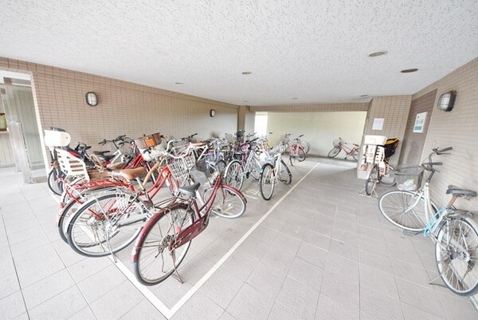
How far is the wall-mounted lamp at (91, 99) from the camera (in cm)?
343.1
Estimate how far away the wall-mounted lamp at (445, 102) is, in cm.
223.6
